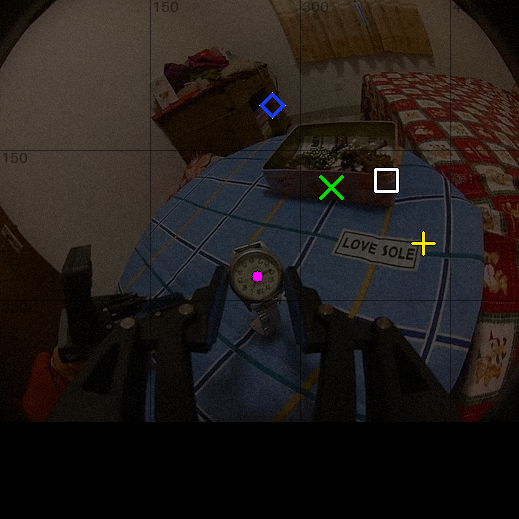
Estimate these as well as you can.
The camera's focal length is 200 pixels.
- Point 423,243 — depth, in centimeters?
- Looks like 14.4cm.
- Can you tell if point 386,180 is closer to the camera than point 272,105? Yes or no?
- yes
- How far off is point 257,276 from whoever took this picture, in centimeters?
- Point 257,276 sits about 11.6cm away.
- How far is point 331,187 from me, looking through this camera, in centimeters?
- Estimated at 23.9cm.
